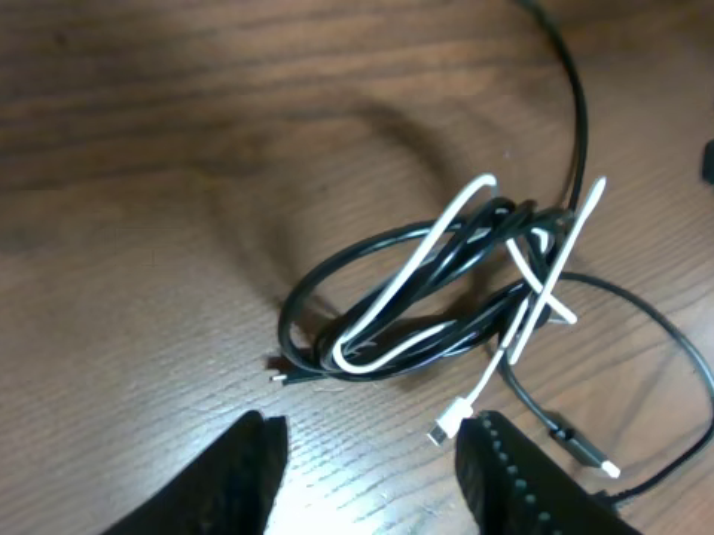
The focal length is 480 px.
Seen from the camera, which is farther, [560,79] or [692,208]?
[692,208]

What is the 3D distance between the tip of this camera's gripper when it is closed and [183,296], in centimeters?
13.2

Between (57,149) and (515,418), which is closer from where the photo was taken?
(57,149)

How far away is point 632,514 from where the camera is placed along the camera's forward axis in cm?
27.9

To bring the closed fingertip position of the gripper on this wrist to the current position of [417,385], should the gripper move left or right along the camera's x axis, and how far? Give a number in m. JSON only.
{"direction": "right", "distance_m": 0.027}

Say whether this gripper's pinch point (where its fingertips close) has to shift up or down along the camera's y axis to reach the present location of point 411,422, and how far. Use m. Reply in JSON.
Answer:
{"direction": "down", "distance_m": 0.042}

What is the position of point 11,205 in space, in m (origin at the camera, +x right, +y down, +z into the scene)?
(-0.129, -0.023, 0.184)

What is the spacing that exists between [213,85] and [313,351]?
0.405 ft

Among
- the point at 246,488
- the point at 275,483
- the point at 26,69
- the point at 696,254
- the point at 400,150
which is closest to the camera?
the point at 246,488

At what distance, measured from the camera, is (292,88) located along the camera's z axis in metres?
0.22

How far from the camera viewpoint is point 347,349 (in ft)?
0.67

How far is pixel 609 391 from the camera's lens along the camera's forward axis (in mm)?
277

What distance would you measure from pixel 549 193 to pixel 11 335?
26.0 centimetres

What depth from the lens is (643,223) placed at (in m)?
0.29

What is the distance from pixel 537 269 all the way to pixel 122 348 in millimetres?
179

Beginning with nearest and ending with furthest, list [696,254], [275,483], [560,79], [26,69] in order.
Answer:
[275,483] → [26,69] → [560,79] → [696,254]

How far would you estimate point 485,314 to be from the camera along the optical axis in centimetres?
23.5

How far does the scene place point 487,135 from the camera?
25.5 centimetres

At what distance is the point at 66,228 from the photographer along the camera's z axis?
190 millimetres

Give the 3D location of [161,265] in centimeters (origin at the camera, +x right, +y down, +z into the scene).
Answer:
(-8.0, -0.1, 20.0)

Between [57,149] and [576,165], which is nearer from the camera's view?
[57,149]

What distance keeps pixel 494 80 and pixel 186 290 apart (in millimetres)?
191

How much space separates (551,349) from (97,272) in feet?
0.74

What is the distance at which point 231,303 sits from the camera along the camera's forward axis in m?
0.21

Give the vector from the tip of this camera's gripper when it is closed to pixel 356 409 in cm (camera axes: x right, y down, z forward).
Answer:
(-0.3, 3.3, 13.1)

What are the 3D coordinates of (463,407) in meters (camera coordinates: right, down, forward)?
(0.054, 0.071, 0.243)

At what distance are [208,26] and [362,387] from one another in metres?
0.17
